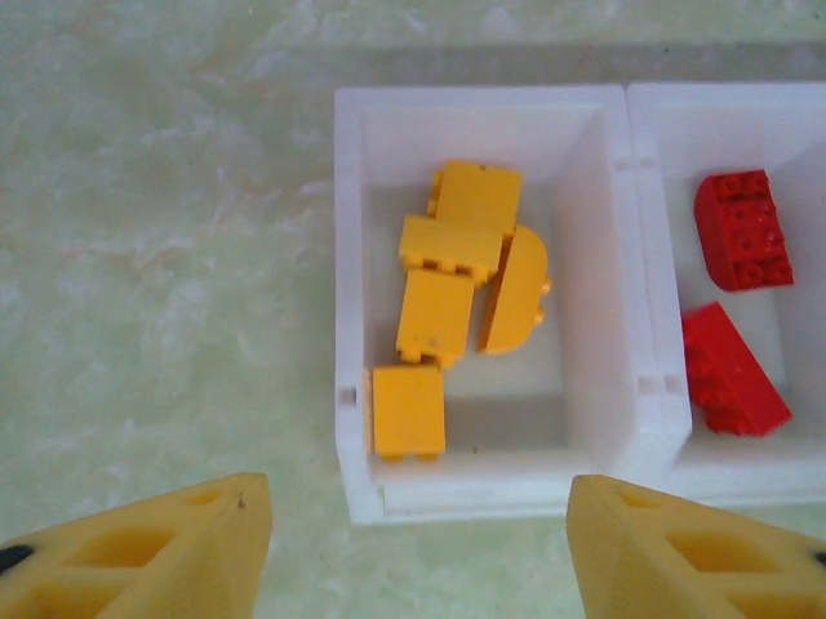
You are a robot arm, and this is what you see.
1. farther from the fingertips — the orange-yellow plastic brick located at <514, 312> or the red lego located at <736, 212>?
red lego
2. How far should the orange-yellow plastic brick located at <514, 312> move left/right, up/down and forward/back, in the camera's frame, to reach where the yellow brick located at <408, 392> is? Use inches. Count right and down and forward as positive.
-2.0, 1.4, -0.3
